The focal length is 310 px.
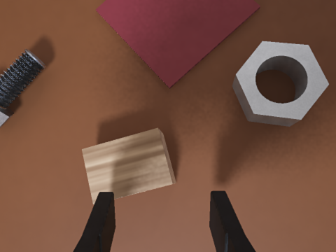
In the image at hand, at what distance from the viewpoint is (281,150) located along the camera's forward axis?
170 millimetres

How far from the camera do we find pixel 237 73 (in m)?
0.16

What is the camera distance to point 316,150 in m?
0.17

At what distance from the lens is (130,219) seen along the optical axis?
0.17 meters

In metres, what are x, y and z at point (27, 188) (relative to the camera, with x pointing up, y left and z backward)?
(-0.038, 0.085, -0.182)

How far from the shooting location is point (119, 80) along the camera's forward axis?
0.19 meters

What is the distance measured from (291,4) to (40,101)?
0.16 m

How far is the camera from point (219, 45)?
0.18 metres

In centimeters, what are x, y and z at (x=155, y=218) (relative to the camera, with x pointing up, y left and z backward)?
(-5.1, 0.7, -17.1)

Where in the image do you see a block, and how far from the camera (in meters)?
(128, 164), 0.155 meters

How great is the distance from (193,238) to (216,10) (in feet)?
0.43

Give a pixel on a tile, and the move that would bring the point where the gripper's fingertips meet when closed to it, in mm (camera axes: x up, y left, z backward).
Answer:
[175, 30], offset (96, -7, -44)

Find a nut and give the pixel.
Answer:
(289, 64)

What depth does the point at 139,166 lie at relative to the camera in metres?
0.15

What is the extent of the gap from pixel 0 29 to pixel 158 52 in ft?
0.36

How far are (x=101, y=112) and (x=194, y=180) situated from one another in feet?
0.23

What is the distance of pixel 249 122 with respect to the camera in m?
0.17
